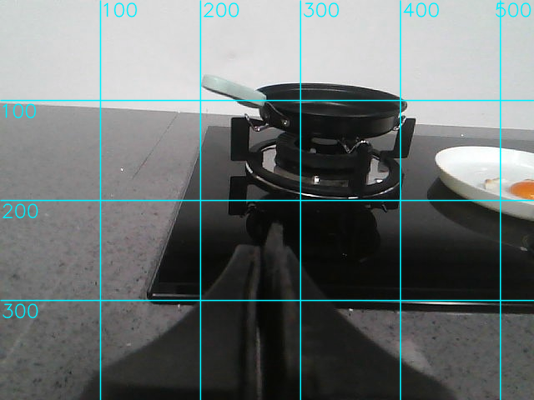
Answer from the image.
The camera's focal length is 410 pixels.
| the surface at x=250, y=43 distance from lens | 67.2 centimeters. |
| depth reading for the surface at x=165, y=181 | 43.0 centimeters. |
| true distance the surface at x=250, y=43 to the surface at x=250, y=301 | 63.8 centimeters. |
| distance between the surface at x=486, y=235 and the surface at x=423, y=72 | 42.9 centimeters. |
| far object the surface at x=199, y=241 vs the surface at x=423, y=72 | The surface at x=423, y=72. |
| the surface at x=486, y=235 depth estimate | 35.5 centimeters. |
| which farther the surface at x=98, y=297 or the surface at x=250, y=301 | The surface at x=98, y=297. |
